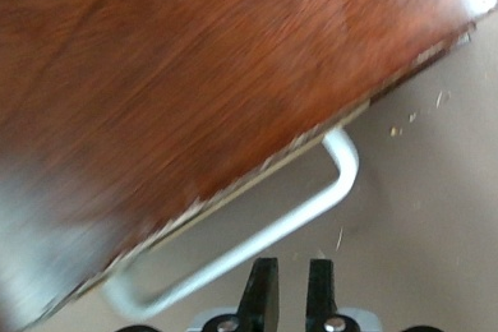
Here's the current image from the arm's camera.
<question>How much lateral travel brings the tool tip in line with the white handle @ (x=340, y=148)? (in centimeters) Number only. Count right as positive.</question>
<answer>2.0</answer>
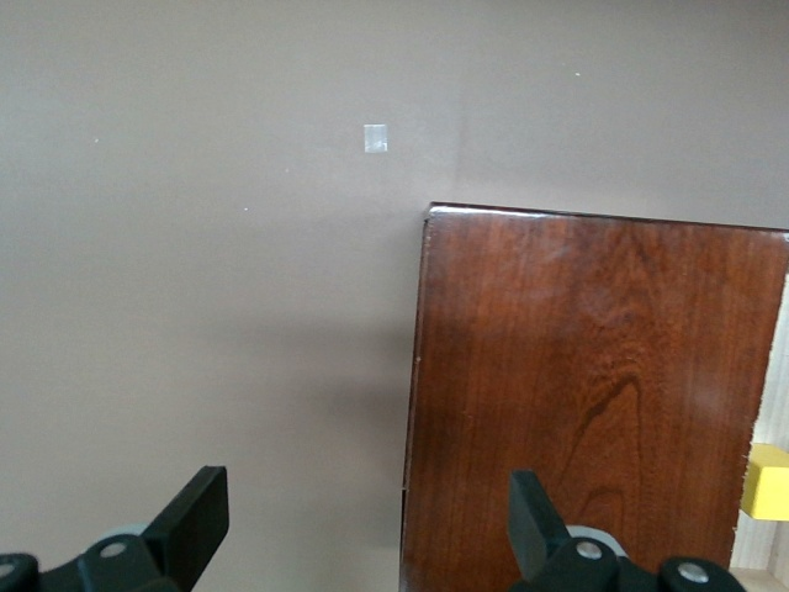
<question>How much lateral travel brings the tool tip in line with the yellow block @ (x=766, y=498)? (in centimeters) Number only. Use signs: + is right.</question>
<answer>32.1</answer>
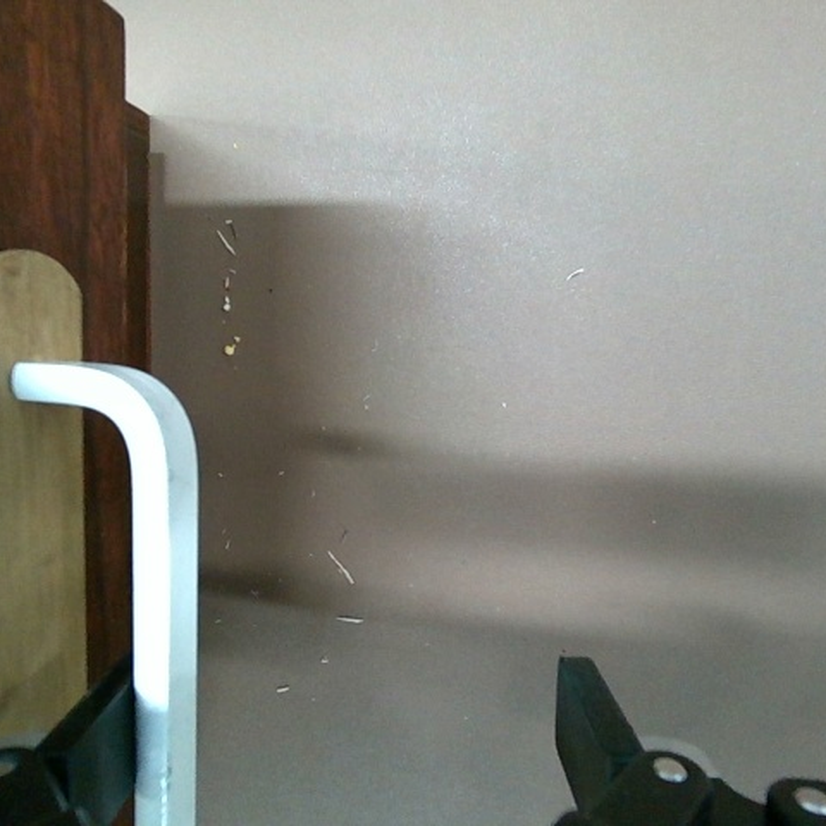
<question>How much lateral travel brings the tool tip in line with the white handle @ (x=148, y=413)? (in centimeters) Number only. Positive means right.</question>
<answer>-3.7</answer>
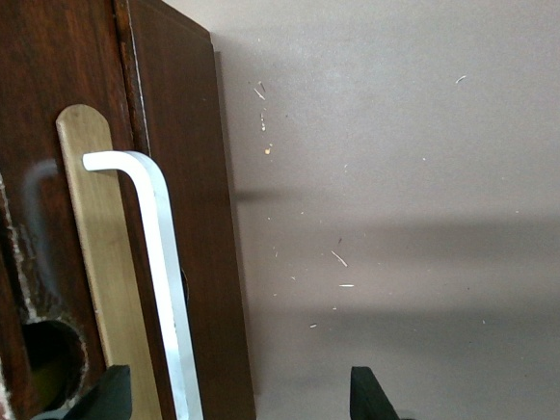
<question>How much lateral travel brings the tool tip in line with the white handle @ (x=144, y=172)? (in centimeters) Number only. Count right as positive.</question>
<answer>-3.9</answer>
